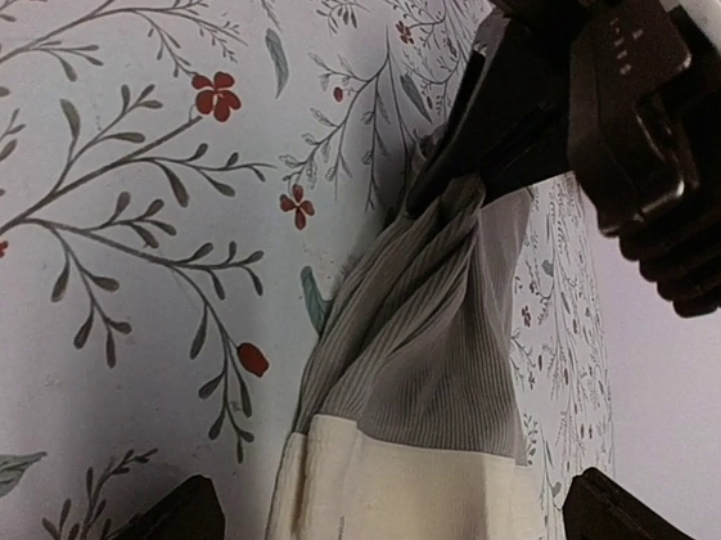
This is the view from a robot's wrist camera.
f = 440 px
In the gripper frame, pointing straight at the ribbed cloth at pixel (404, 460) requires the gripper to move down.
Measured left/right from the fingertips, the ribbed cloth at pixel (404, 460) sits 0.4 cm to the right.
